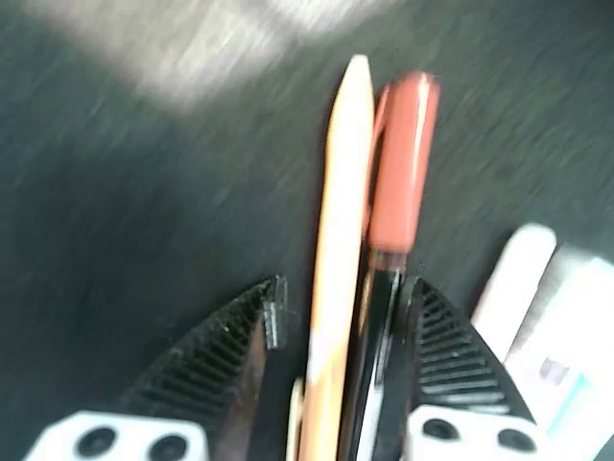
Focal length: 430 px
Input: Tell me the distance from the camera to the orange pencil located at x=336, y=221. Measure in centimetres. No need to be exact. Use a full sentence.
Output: From where the picture was taken, the orange pencil located at x=336, y=221 is about 13 centimeters away.
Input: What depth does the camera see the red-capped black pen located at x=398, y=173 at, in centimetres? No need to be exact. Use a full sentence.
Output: The red-capped black pen located at x=398, y=173 has a depth from the camera of 13 centimeters.
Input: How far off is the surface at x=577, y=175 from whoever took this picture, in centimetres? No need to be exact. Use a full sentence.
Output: Seen from the camera, the surface at x=577, y=175 lies at a depth of 15 centimeters.
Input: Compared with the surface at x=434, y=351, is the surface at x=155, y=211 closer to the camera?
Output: nope
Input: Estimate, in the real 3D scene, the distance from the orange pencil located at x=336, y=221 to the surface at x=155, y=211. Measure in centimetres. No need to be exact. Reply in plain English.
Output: Straight-line distance, the orange pencil located at x=336, y=221 to the surface at x=155, y=211: 6 centimeters.
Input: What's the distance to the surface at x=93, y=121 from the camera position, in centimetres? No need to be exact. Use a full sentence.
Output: In camera coordinates, the surface at x=93, y=121 has a depth of 13 centimeters.
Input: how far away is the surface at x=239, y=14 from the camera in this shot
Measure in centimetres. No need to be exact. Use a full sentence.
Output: The z-distance from the camera to the surface at x=239, y=14 is 13 centimeters.
